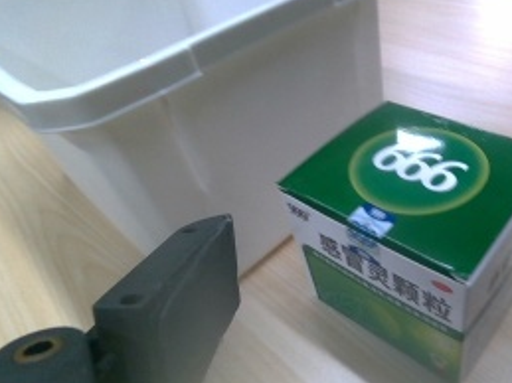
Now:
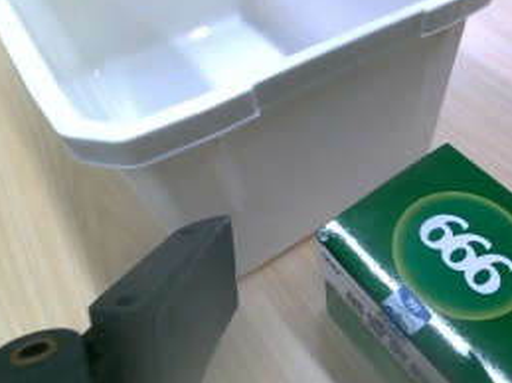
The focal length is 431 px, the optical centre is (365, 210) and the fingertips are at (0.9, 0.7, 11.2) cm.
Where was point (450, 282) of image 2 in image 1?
[409, 190]
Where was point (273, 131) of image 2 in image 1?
[220, 98]
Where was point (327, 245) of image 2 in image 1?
[289, 192]
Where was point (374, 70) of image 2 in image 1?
[302, 43]
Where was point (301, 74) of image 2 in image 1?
[232, 37]
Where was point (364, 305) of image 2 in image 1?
[335, 236]
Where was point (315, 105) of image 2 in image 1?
[255, 78]
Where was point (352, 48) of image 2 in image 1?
[274, 15]
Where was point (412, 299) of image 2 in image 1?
[375, 209]
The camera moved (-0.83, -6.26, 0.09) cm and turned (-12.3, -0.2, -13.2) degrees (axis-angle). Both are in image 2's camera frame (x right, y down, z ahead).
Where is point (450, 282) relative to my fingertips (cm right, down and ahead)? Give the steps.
In image 1: (409, 190)
Lens distortion: small
Without the rotation = (409, 190) rotated by (12.3, 0.2, 13.2) degrees = (426, 107)
Parallax in y = 107 - 282 = -175 px
Pixels from centre = 107 - 210 = -103 px
Depth = (focal length * move down - pixels from centre * move ahead) / parallax = (431 * (-6.26) - (-103) * 0.09) / (-175) = (-2698.06 - (-9.27)) / (-175) = -2688.79 / (-175) = 15.4 cm
Right of the camera = (x - centre x) * depth / focal length = (450 - 365) * 15.4 / 431 = 3.0 cm
Down from the camera = (y - centre y) * depth / focal length = (282 - 210) * 15.4 / 431 = 2.6 cm
Offset = (right, down, depth) - fingertips = (3.0, 2.6, 15.4) - (0.9, 0.7, 11.2) = (2.1, 1.9, 4.2) cm
If I closed now, would that point be between the fingertips? no
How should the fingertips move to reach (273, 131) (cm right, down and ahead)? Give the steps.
In image 1: (220, 98)
Lens distortion: small
Without the rotation = (220, 98) rotated by (12.3, 0.2, 13.2) degrees = (252, -42)
Parallax in y = -42 - 131 = -173 px
Pixels from centre = -42 - 210 = -252 px
Depth = (focal length * move down - pixels from centre * move ahead) / parallax = (431 * (-6.26) - (-252) * 0.09) / (-173) = (-2698.06 - (-22.68)) / (-173) = -2675.38 / (-173) = 15.5 cm
Right of the camera = (x - centre x) * depth / focal length = (273 - 365) * 15.5 / 431 = -3.3 cm
Down from the camera = (y - centre y) * depth / focal length = (131 - 210) * 15.5 / 431 = -2.8 cm
Offset = (right, down, depth) - fingertips = (-3.3, -2.8, 15.5) - (0.9, 0.7, 11.2) = (-4.2, -3.5, 4.3) cm
If I closed now, would that point be between the fingertips? no
